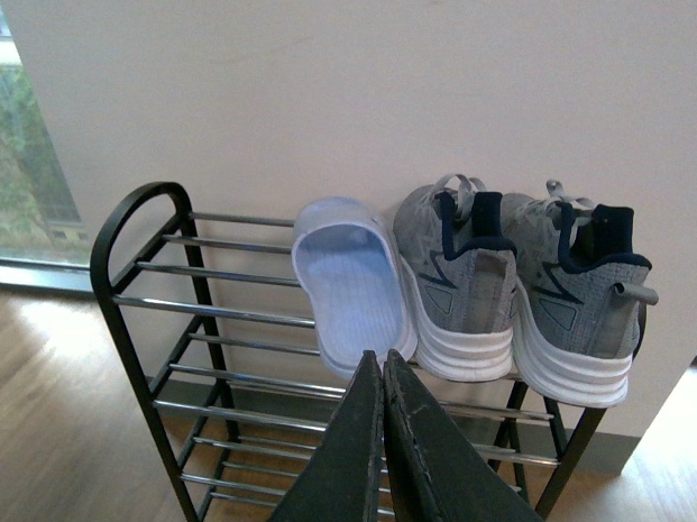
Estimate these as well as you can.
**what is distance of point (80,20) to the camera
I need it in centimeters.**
Looks like 49.2 cm.

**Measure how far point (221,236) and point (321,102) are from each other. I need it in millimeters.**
Best guess: 234 mm.

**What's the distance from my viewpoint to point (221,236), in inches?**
24.3 in.

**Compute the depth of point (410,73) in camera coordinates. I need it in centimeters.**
I'd say 47.5 cm.

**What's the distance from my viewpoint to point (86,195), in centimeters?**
Its depth is about 61.9 cm.

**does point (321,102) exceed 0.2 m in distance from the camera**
Yes

